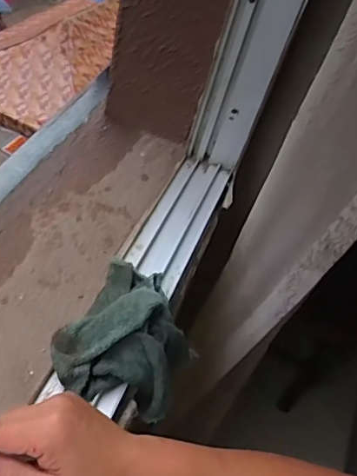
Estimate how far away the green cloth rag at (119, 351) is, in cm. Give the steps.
Opposite edges: (143, 275), (88, 401)
True span: about 13.2 cm
Span in the image = sqrt((143 - 88)^2 + (401 - 275)^2) = 137 px
Focal length: about 490 px
Depth = focal length * true span / span in the image = 490 * 13.2 / 137 = 47.2 cm
